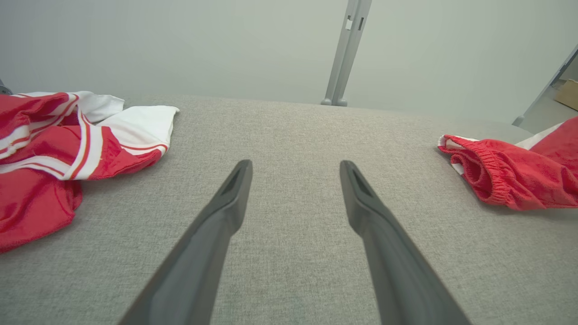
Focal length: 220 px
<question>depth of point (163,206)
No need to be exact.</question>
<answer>approx. 19 cm</answer>
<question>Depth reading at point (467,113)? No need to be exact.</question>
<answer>approx. 89 cm</answer>
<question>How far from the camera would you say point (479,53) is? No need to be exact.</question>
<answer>approx. 72 cm</answer>
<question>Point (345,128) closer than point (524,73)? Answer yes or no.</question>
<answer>yes</answer>
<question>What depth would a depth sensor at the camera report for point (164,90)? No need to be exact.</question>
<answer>approx. 63 cm</answer>
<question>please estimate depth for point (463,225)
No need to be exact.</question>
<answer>approx. 23 cm</answer>
